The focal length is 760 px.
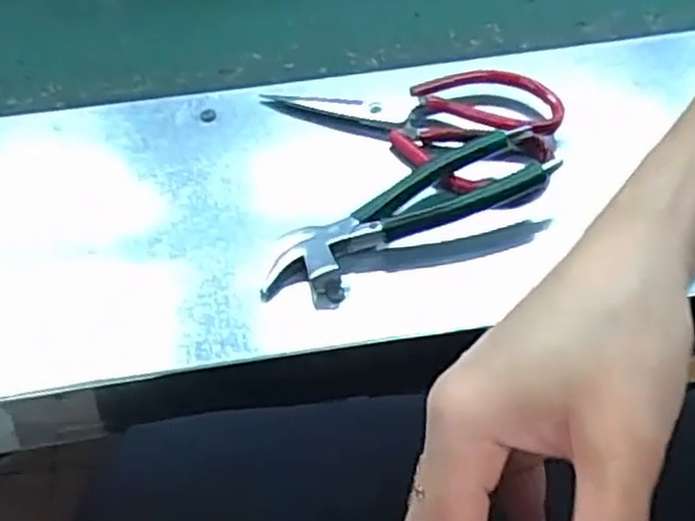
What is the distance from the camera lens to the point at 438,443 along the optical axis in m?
0.218

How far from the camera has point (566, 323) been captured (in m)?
0.222

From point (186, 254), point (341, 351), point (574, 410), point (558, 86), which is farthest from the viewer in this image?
point (558, 86)

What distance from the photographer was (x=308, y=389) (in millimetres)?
439

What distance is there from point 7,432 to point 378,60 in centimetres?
38.2

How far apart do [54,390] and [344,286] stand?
16.9cm

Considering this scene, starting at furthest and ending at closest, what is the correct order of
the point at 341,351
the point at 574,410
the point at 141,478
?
1. the point at 341,351
2. the point at 141,478
3. the point at 574,410

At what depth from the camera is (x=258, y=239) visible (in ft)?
1.549

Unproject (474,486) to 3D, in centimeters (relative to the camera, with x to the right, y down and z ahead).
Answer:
(3.7, 6.5, 21.9)

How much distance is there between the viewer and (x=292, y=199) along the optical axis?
49.2 cm

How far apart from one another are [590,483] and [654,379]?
35mm

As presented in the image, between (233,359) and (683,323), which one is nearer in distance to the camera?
(683,323)

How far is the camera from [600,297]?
0.225 meters

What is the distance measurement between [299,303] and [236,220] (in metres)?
0.082

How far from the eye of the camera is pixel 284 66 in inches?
24.42

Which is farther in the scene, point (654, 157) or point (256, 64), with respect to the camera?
point (256, 64)

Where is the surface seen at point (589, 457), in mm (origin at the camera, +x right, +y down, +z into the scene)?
(65, 53, 205)

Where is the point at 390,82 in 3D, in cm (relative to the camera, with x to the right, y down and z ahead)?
(3.1, -12.6, 54.1)

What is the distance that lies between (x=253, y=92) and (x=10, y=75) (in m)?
0.220

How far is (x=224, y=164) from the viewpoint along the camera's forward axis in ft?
1.693

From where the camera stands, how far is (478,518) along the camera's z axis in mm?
221

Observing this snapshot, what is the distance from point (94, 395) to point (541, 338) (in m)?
0.284

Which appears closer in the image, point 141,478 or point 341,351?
point 141,478
